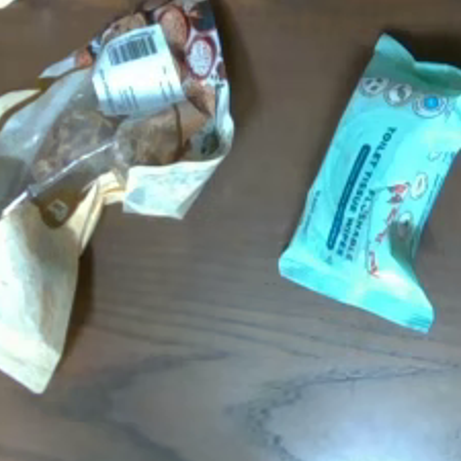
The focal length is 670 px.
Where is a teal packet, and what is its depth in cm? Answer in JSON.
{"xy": [416, 107], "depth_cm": 28.1}
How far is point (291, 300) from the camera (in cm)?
34.0
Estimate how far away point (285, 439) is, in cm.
34.3
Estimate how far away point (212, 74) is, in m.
0.32
